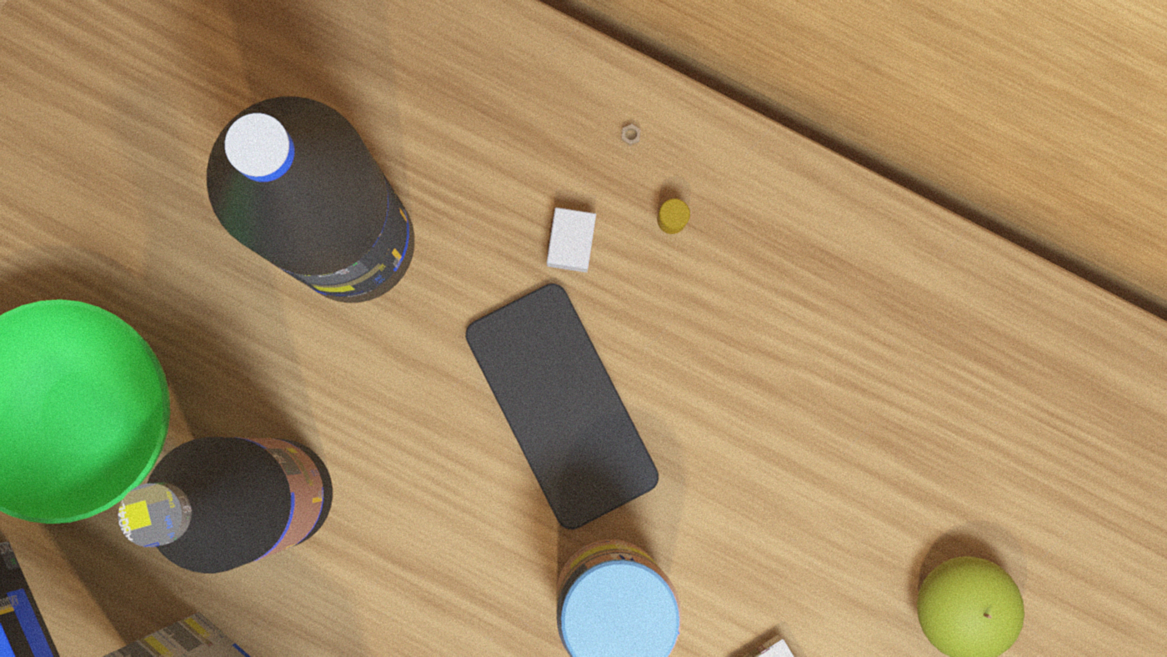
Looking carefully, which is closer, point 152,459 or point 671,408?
point 152,459

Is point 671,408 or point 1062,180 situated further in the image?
point 671,408

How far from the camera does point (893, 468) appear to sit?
3.156ft

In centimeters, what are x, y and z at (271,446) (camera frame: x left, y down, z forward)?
(19.0, 7.2, 83.5)

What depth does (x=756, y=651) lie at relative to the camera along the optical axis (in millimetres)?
940

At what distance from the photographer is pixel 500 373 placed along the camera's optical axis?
0.954 m

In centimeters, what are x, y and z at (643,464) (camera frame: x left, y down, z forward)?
(-4.2, 9.4, 95.1)

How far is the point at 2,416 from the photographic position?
3.077 ft

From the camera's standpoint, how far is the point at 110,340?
3.086 feet

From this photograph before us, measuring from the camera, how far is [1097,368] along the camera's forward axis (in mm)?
971

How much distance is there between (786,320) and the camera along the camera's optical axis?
970 millimetres

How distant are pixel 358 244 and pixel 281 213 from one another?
0.082m

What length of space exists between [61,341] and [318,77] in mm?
256

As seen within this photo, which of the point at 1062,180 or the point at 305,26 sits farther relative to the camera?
the point at 305,26

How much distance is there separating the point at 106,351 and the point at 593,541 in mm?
362

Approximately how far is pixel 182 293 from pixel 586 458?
1.004 feet

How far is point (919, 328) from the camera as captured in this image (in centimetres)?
97.1

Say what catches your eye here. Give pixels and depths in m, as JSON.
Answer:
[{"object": "block", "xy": [571, 239], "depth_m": 0.950}, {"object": "cylinder", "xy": [673, 216], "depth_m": 0.948}]
